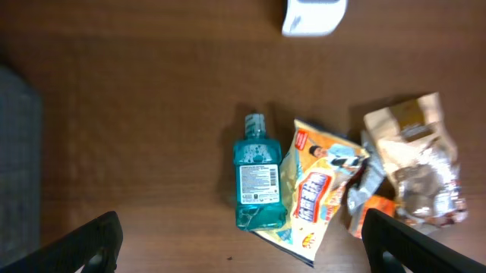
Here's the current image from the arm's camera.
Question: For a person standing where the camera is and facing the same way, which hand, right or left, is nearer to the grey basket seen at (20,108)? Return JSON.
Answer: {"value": "left"}

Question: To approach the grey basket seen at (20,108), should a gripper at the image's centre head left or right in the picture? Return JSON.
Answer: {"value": "left"}

